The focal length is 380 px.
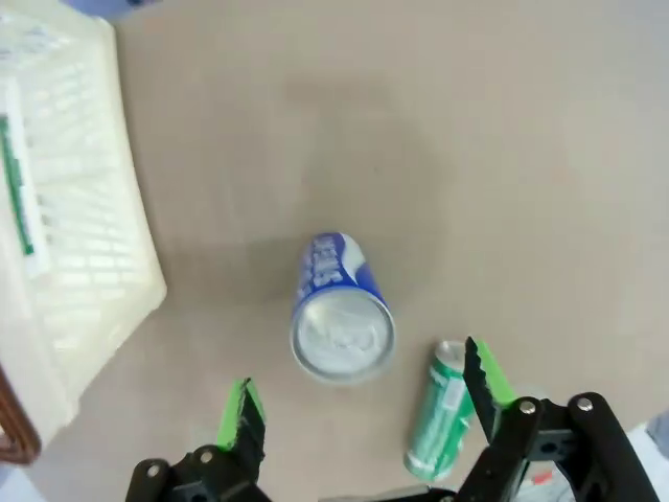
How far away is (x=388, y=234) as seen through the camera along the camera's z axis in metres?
0.30

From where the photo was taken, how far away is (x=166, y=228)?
0.957ft

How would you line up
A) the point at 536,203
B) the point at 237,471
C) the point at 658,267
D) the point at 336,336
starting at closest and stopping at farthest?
the point at 237,471 → the point at 336,336 → the point at 536,203 → the point at 658,267

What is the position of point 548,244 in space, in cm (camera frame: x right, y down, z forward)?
(20.0, -1.2, 31.5)

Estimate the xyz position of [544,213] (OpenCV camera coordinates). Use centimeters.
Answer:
(19.1, -3.9, 30.7)

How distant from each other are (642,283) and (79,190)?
543 millimetres

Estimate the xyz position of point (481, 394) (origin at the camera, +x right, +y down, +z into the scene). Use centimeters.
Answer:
(4.6, 4.3, 10.8)

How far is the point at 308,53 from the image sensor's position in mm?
262

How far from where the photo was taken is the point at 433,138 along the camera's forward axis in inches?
11.23

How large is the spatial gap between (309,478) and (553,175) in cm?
39.9

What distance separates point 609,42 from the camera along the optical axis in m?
0.26

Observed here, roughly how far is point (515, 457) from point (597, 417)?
0.03 m

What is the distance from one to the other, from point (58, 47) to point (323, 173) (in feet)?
0.71

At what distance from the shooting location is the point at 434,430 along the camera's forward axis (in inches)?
12.27

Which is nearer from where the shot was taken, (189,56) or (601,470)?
(601,470)

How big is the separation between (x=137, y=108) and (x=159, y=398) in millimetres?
274

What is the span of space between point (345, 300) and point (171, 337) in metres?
0.22

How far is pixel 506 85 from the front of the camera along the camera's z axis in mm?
275

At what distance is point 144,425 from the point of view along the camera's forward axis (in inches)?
13.57

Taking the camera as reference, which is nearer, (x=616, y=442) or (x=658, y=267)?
(x=616, y=442)

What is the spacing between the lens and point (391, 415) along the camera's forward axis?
353 millimetres

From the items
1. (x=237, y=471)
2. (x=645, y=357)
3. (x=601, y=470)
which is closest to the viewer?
(x=601, y=470)

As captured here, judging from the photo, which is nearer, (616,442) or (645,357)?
(616,442)
